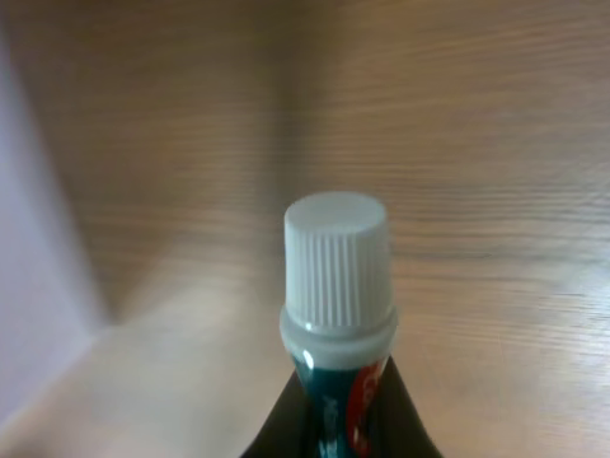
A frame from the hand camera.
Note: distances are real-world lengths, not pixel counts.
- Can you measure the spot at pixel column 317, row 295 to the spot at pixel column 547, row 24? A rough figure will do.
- 10 centimeters
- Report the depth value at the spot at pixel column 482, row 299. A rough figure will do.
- 15 centimeters
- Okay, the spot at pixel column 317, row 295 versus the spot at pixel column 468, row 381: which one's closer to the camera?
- The spot at pixel column 317, row 295
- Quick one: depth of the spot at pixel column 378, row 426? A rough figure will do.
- 6 centimeters
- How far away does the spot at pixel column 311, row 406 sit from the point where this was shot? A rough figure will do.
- 7 centimeters
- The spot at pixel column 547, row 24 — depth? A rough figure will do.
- 10 centimeters
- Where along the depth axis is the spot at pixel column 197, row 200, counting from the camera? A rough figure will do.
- 18 centimeters
